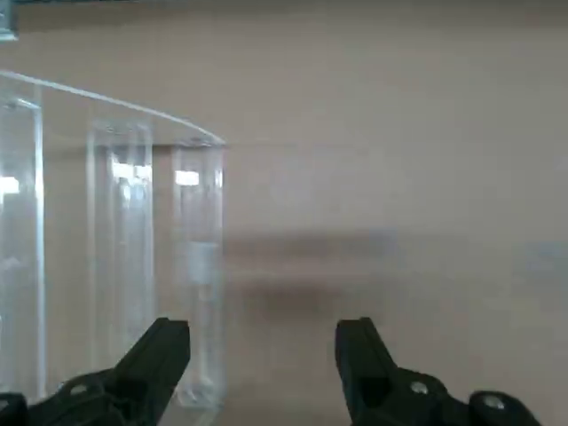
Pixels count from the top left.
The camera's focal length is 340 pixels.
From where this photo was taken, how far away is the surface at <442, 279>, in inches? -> In this image, the depth of the surface at <442, 279> is roughly 16.2 in.
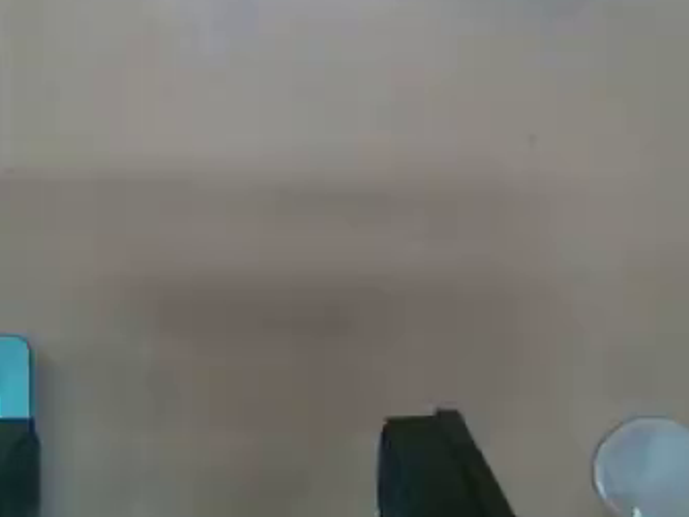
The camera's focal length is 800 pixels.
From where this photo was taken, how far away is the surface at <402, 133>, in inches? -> In this image, the depth of the surface at <402, 133> is roughly 23.5 in.
